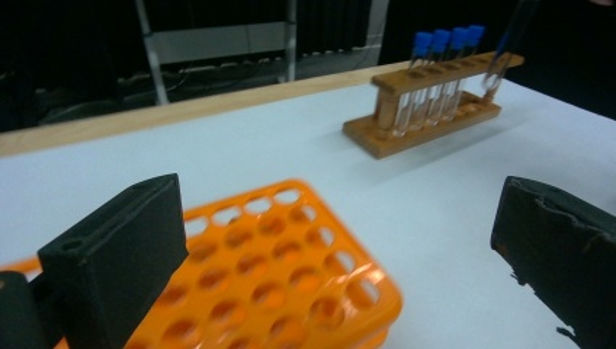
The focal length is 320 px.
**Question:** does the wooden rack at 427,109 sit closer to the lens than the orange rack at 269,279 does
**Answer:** No.

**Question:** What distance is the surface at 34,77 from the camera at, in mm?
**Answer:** Around 1617 mm.

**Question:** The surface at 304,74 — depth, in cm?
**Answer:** Around 223.3 cm.

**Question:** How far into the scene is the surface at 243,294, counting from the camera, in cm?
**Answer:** Around 16.7 cm.

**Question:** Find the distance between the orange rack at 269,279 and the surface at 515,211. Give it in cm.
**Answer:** Around 13.0 cm.

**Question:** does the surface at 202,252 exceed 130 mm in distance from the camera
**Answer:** Yes.

